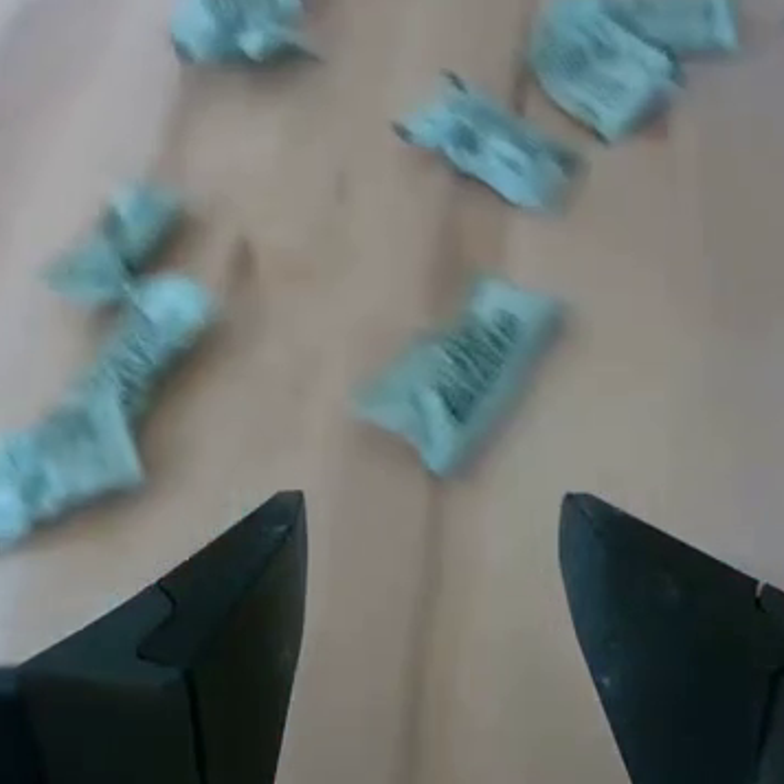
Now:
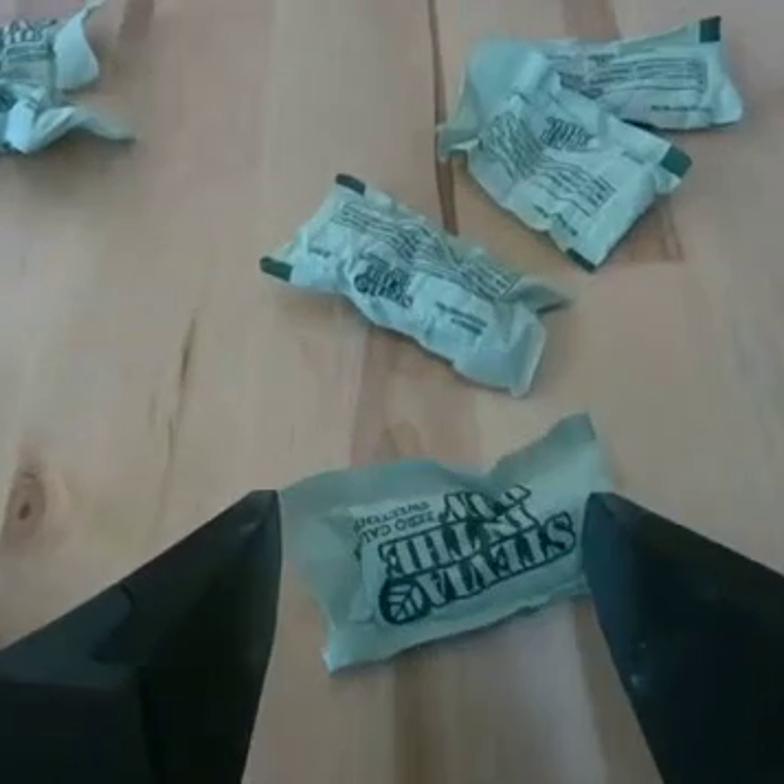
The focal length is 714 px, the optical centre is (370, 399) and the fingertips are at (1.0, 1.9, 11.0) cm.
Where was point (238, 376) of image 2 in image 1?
[371, 198]
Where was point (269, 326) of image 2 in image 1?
[393, 169]
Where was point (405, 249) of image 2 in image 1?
[483, 121]
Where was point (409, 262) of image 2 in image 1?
[484, 129]
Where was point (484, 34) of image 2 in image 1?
out of view
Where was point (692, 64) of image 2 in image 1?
[706, 3]
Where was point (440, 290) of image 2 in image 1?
[501, 147]
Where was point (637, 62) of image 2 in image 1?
[665, 1]
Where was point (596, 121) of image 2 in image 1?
[626, 43]
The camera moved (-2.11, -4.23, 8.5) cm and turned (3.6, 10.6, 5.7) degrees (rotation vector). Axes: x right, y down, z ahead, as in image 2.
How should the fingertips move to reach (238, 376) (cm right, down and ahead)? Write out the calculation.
Match in image 1: (371, 198)
Lens distortion: small
Without the rotation = (371, 198) rotated by (-3.6, -10.6, -5.7) degrees = (221, 250)
Disparity in y = 250 - 376 = -126 px
Pixels from centre = 250 - 399 = -149 px
Depth = (focal length × move down - pixels from centre × move ahead) / disparity = (714 × (-4.23) - (-149) × 8.5) / (-126) = (-3020.22 - (-1266.5)) / (-126) = -1753.72 / (-126) = 13.9 cm
Right of the camera = (x - centre x) × depth / focal length = (238 - 370) × 13.9 / 714 = -2.6 cm
Down from the camera = (y - centre y) × depth / focal length = (376 - 399) × 13.9 / 714 = -0.4 cm
Offset = (right, down, depth) - fingertips = (-2.6, -0.4, 13.9) - (1.0, 1.9, 11.0) = (-3.6, -2.3, 2.9) cm
Is that point where the fingertips would close? no
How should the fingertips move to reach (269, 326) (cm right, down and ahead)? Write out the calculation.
Match in image 1: (393, 169)
Lens distortion: small
Without the rotation = (393, 169) rotated by (-3.6, -10.6, -5.7) degrees = (240, 220)
Disparity in y = 220 - 326 = -106 px
Pixels from centre = 220 - 399 = -179 px
Depth = (focal length × move down - pixels from centre × move ahead) / disparity = (714 × (-4.23) - (-179) × 8.5) / (-106) = (-3020.22 - (-1521.5)) / (-106) = -1498.72 / (-106) = 14.1 cm
Right of the camera = (x - centre x) × depth / focal length = (269 - 370) × 14.1 / 714 = -2.0 cm
Down from the camera = (y - centre y) × depth / focal length = (326 - 399) × 14.1 / 714 = -1.4 cm
Offset = (right, down, depth) - fingertips = (-2.0, -1.4, 14.1) - (1.0, 1.9, 11.0) = (-3.0, -3.3, 3.1) cm
Is that point where the fingertips would close? no
